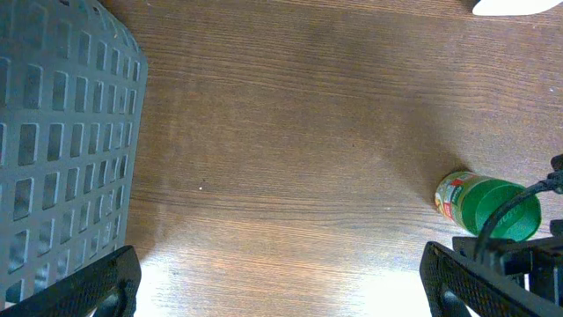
Measured left/right from the fingertips, the basket @ (61, 151) sits 172 mm left.
In the pointing direction, the distance still to close between the jaws and the basket @ (61, 151) is 129 mm.
